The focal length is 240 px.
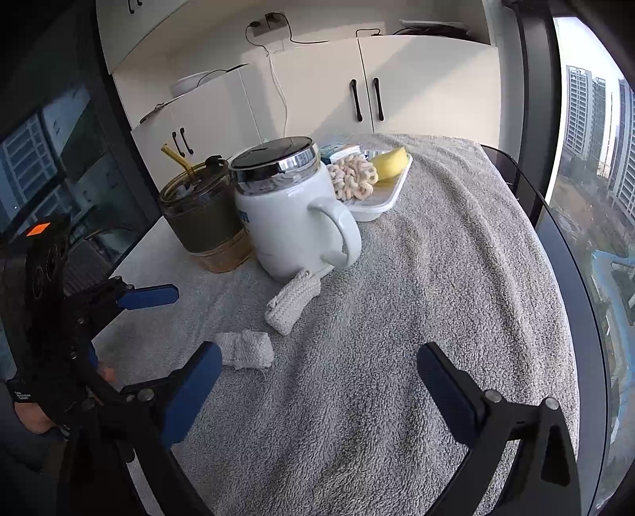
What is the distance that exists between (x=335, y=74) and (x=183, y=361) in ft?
2.375

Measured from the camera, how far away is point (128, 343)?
0.222m

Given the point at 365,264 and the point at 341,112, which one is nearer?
the point at 365,264

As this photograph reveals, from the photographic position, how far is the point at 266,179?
16.1cm

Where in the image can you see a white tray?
(377, 199)

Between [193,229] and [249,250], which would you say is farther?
[249,250]

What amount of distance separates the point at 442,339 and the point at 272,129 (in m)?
0.784

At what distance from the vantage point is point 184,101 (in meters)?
0.648

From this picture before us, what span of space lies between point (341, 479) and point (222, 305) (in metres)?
0.191

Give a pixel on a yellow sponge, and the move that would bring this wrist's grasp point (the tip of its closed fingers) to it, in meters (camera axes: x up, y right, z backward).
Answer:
[391,163], offset (0.186, 0.096, -0.159)

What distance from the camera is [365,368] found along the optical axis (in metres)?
0.164

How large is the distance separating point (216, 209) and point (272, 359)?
0.146 meters

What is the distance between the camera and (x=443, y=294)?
0.191m

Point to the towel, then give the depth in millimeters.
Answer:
(397,357), 164 millimeters

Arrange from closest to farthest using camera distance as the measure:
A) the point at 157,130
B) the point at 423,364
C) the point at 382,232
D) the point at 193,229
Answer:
the point at 423,364
the point at 193,229
the point at 382,232
the point at 157,130

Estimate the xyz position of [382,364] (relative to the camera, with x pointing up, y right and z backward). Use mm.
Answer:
(-64, 46, -162)

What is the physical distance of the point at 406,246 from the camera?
23.6 centimetres

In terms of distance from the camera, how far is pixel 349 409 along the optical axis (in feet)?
0.480

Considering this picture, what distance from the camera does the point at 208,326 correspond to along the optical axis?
21.8 cm

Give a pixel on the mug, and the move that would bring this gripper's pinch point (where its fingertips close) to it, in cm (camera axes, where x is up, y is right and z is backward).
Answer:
[290,210], offset (8.4, -2.2, -4.6)

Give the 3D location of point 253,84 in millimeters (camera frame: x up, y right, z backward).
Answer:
(599, -205, -570)
